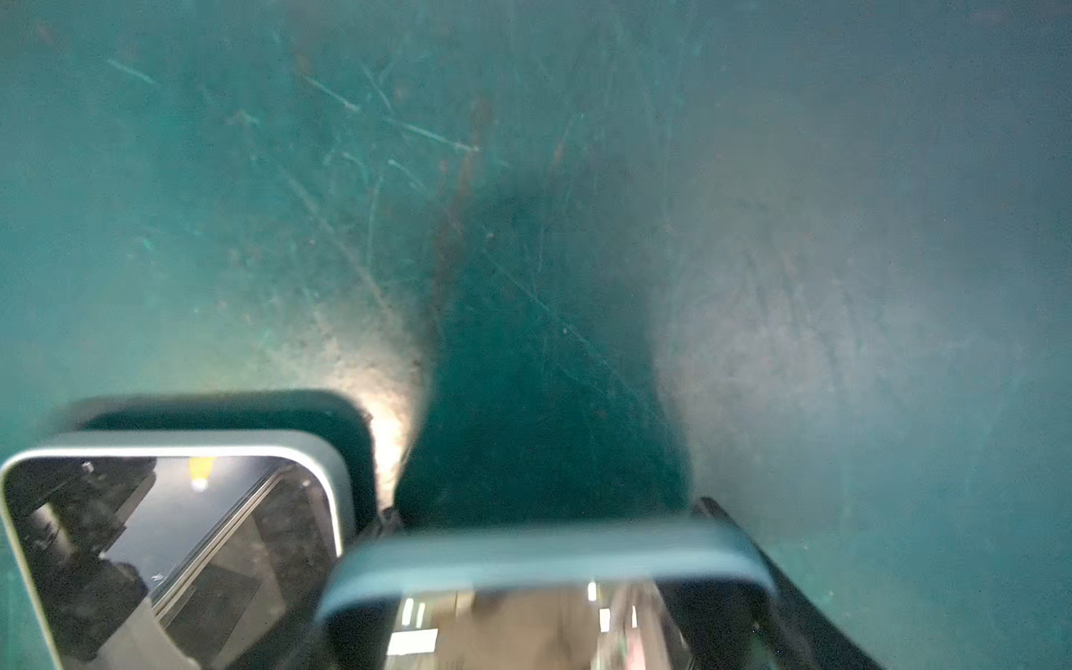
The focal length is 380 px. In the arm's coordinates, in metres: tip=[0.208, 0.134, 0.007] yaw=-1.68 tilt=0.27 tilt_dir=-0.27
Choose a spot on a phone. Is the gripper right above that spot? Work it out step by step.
Phone: pixel (168, 540)
Spot straight below the gripper: (533, 514)
Offset right in the image ≈ -0.086 m
Offset up in the image ≈ 0.002 m
Image right, in the arm's axes = (cos(yaw), sin(yaw)) = (cos(-1.68), sin(-1.68)) = (-0.109, -0.994)
Image up, in the arm's axes = (-sin(yaw), cos(yaw)) = (0.994, -0.109)
Move = offset right * image right + offset up * image up = -0.086 * (-0.109, -0.994) + 0.002 * (0.994, -0.109) = (0.011, 0.085) m
New position = tip + move = (0.208, 0.134) + (0.011, 0.085) = (0.219, 0.219) m
Distance to move = sqrt(0.011^2 + 0.085^2) = 0.086 m
Lined up (within 0.02 m)? 0.086 >= 0.02, so no
